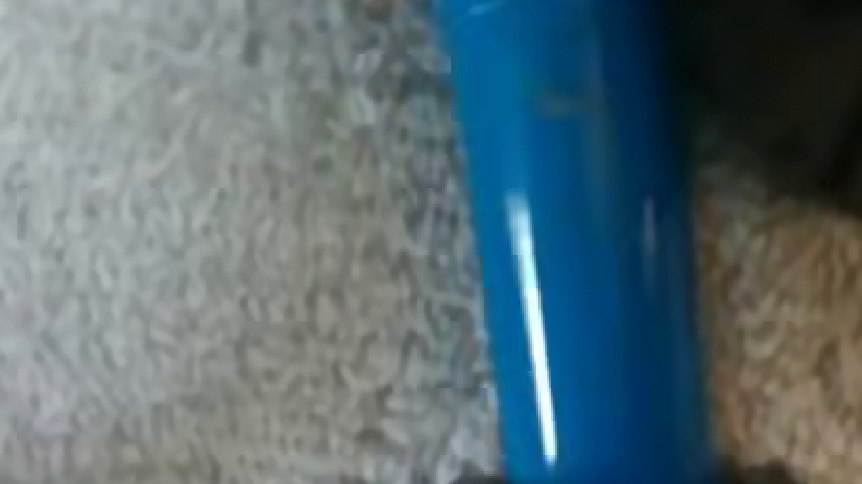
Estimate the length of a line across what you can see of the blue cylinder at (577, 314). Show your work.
True size: about 1.4 cm
Edge pixels: (488, 327), (693, 299)
Apparent size = sqrt((693 - 488)^2 + (327 - 299)^2) = 207 px
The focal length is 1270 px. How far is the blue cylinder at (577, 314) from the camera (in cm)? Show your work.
Distance from the camera = focal length * true size / apparent size = 1270 * 1.4 / 207 = 8.6 cm
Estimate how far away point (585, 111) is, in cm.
8.3
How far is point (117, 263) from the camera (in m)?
0.114
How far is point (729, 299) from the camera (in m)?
0.108
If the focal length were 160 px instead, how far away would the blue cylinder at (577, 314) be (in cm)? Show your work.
Distance from the camera = focal length * true size / apparent size = 160 * 1.4 / 207 = 1.1 cm
